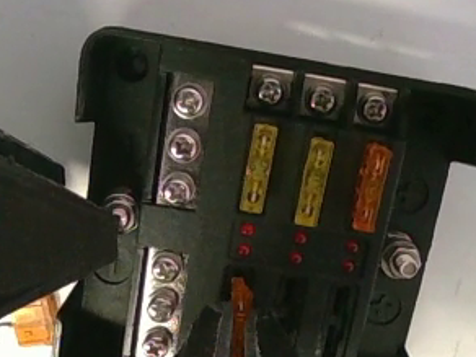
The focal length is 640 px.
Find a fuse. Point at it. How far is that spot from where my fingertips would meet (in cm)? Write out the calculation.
Where the fingertips would meet: at (226, 321), depth ≈ 14.9 cm
Fuse: at (320, 150), depth ≈ 14.0 cm
Forward = object depth - fingertip depth = 14.0 - 14.9 = -0.9 cm
Right of the fingertips ≈ 2.1 cm
Down from the fingertips ≈ -3.8 cm
Straight-line distance = sqrt(forward^2 + right^2 + down^2) = sqrt((-0.9)^2 + 2.1^2 + (-3.8)^2) = 4.4 cm
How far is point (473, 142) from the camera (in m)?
0.137
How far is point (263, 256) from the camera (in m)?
0.150
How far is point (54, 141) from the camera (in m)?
0.168
